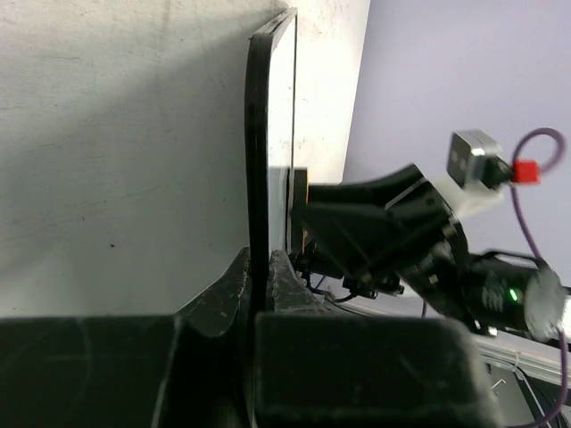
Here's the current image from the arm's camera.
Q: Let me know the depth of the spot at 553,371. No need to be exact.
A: 30 inches.
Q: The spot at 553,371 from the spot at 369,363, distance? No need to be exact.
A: 39 inches.
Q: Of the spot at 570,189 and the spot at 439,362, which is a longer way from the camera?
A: The spot at 570,189.
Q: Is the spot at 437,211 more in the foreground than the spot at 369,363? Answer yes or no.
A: No.
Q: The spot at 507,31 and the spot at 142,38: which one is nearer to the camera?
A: The spot at 142,38.
